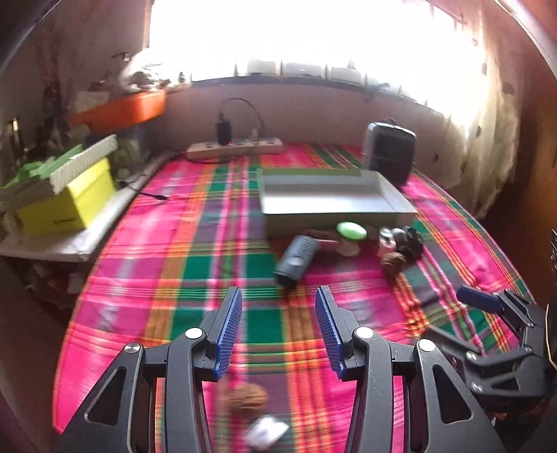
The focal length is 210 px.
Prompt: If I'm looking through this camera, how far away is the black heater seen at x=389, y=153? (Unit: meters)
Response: Approx. 0.378m

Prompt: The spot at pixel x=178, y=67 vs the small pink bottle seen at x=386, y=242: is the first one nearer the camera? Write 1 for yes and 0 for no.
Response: 0

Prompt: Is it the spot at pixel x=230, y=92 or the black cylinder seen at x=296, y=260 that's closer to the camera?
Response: The black cylinder seen at x=296, y=260

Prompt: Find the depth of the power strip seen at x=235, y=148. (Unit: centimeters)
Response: Approx. 52.0cm

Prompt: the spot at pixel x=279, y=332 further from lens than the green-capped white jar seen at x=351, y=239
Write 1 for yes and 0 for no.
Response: 0

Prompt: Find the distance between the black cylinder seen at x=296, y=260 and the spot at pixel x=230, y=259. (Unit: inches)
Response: Approx. 3.2in

